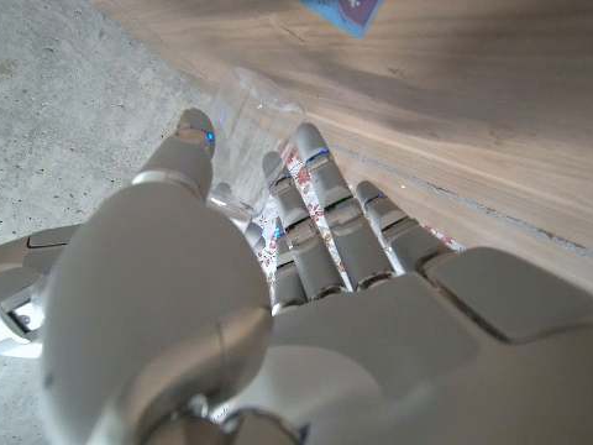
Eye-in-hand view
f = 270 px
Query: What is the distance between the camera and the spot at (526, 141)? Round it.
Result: 5 inches
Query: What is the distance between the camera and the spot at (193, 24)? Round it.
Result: 10 inches
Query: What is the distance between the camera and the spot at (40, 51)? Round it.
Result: 19 inches
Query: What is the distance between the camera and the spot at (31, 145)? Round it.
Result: 21 inches
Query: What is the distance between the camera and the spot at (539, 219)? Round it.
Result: 8 inches
